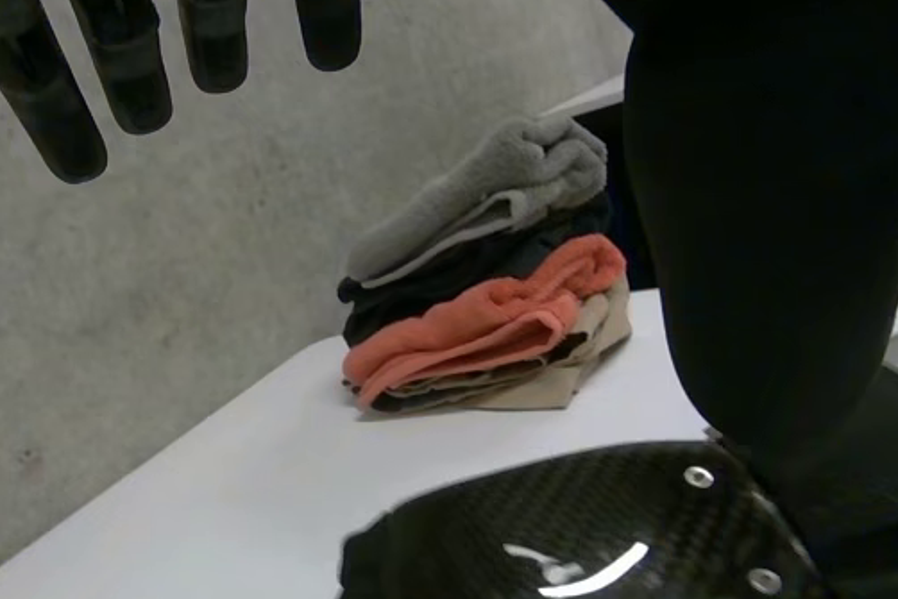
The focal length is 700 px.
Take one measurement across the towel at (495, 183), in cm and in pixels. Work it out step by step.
True span ≈ 22.2 cm
Edge pixels: (356, 242), (597, 141)
Span in the image = √((597 − 356)² + (242 − 141)²) = 261 px
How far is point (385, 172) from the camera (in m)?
1.199
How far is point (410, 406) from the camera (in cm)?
63.3
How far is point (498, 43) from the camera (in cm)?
159.8
